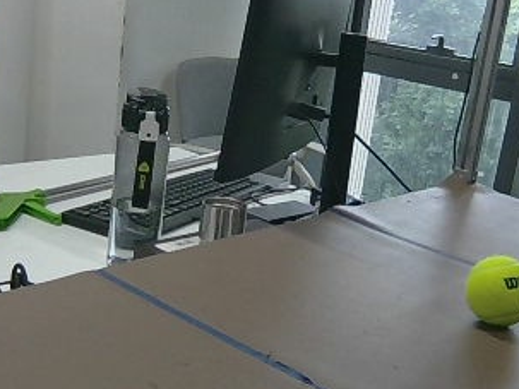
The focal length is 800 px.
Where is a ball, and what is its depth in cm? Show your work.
Position in the image: (504, 292)
Edges: (501, 256), (501, 326)
Span in the image = 326 - 256 = 70 px
Actual span ≈ 6.7 cm
Depth = focal length × actual span / span in the image = 800 × 6.7 / 70 = 76.6 cm
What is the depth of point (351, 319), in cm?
74.7
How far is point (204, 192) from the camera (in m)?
1.414
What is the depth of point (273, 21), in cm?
103.5
